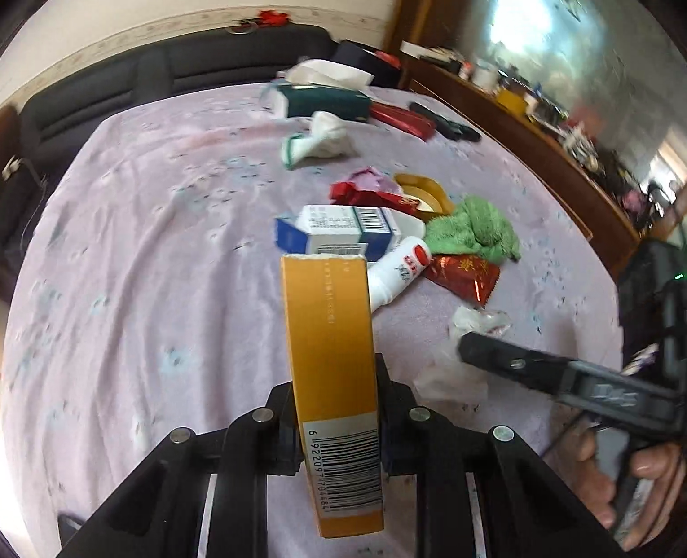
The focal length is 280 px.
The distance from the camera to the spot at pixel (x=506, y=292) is 0.257m.
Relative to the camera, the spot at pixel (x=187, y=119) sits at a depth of 0.355m.
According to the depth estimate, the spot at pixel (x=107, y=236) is 0.198m from the camera.
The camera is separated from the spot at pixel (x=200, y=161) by 0.286m.
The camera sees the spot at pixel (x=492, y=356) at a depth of 0.132m.
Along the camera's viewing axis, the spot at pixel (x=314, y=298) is 0.079m out.
